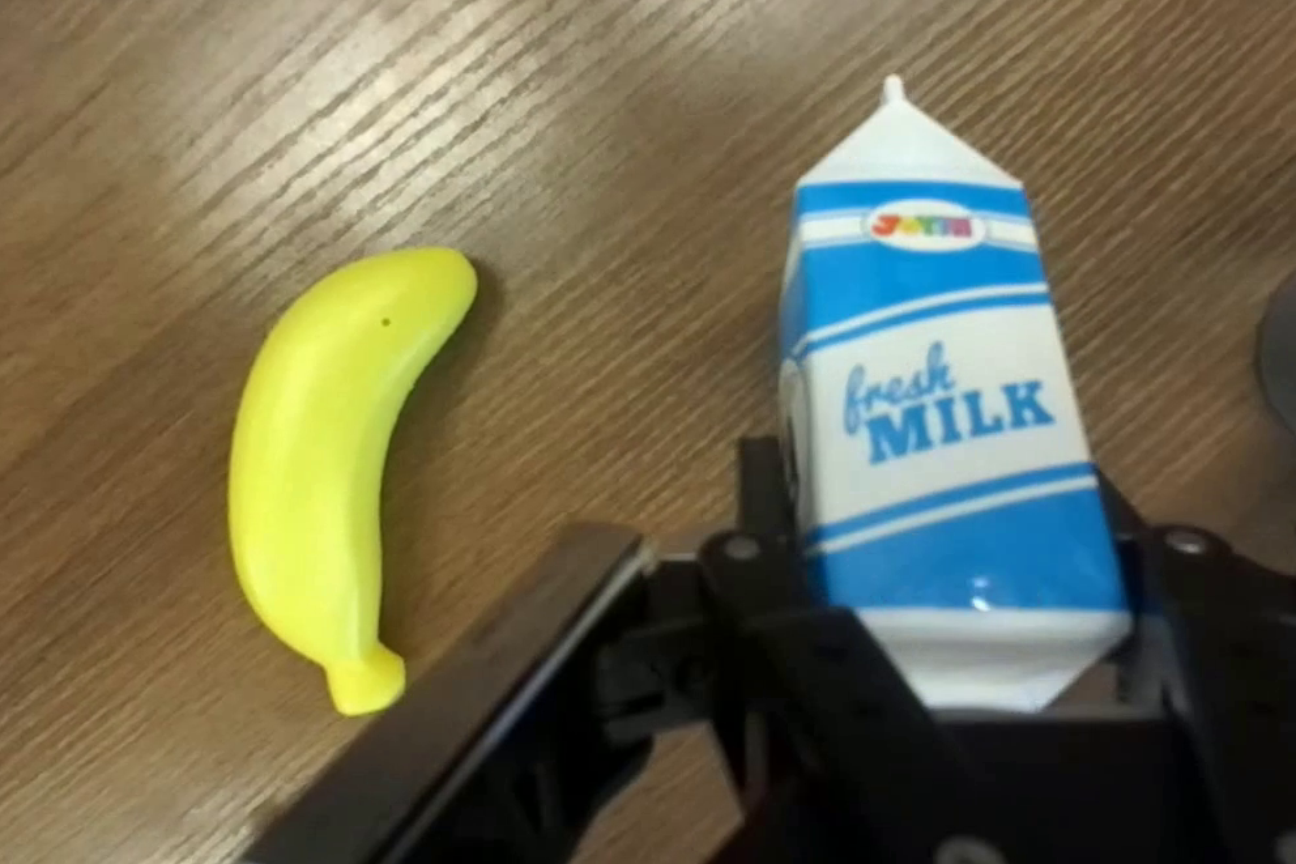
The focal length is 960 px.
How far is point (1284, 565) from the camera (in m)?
0.223
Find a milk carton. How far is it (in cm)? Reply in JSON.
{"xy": [950, 516], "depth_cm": 12.9}
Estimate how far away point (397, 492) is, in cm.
21.7
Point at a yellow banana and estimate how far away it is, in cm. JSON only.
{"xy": [358, 336], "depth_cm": 18.9}
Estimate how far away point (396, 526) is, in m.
0.217
